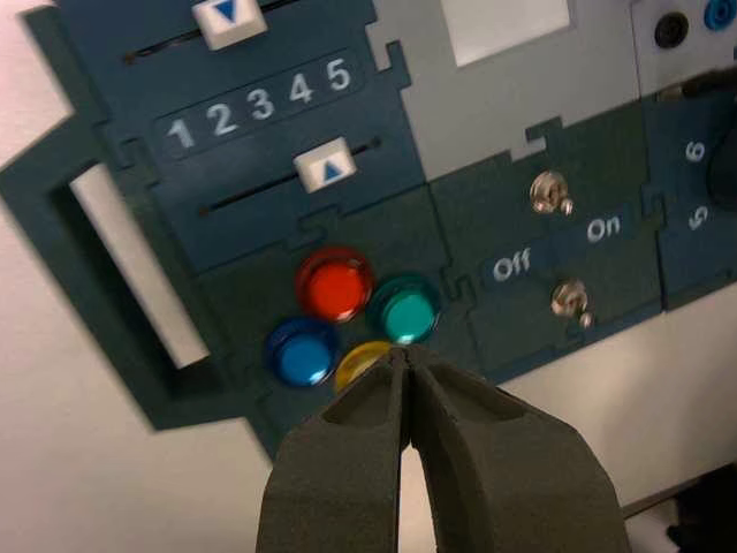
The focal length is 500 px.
From the viewpoint of this photo, the bottom slider at (325,169) is 17.6cm away.
From the viewpoint of this photo, the numerals at (261,103) is 17.7cm away.
From the viewpoint of this photo, the push-buttons at (336,286) is 19.7cm away.
From the viewpoint of this photo, the point at (560,326) is 23.8cm away.
From the viewpoint of this photo, the point at (636,244) is 23.1cm away.
